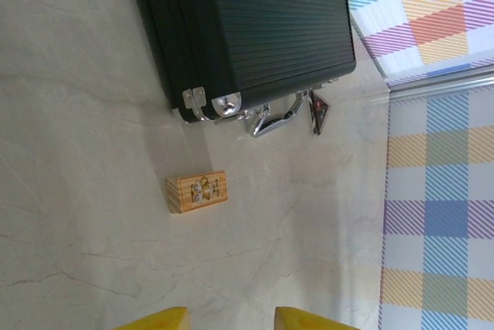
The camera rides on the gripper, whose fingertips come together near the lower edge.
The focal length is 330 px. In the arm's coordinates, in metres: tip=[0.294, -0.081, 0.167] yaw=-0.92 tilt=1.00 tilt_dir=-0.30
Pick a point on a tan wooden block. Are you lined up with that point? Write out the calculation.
Tan wooden block: pixel (192, 192)
Spot straight below the gripper: (23, 273)
Error right in the picture ≈ 0.118 m
Error up in the picture ≈ 0.053 m
Picture right, in the arm's axes = (cos(yaw), sin(yaw)) = (cos(-0.92), sin(-0.92)) = (0.606, -0.796)
Picture up, in the arm's axes = (-sin(yaw), cos(yaw)) = (0.796, 0.606)
Move = error right × picture right + error up × picture up = 0.118 × (0.606, -0.796) + 0.053 × (0.796, 0.606) = (0.114, -0.062) m
Goal = tip + move = (0.294, -0.081) + (0.114, -0.062) = (0.408, -0.143) m
Length of the move = √(0.114² + (-0.062)²) = 0.130 m
Lined up (within 0.02 m)? 0.130 ≥ 0.02, so no
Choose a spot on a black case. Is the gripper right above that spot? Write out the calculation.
Black case: pixel (259, 50)
Spot straight below the gripper: (23, 273)
Error right in the picture ≈ 0.133 m
Error up in the picture ≈ 0.161 m
Picture right, in the arm's axes = (cos(yaw), sin(yaw)) = (cos(-0.92), sin(-0.92)) = (0.606, -0.796)
Picture up, in the arm's axes = (-sin(yaw), cos(yaw)) = (0.796, 0.606)
Move = error right × picture right + error up × picture up = 0.133 × (0.606, -0.796) + 0.161 × (0.796, 0.606) = (0.209, -0.008) m
Goal = tip + move = (0.294, -0.081) + (0.209, -0.008) = (0.503, -0.089) m
Length of the move = √(0.209² + (-0.008)²) = 0.209 m
Lined up (within 0.02 m)? 0.209 ≥ 0.02, so no
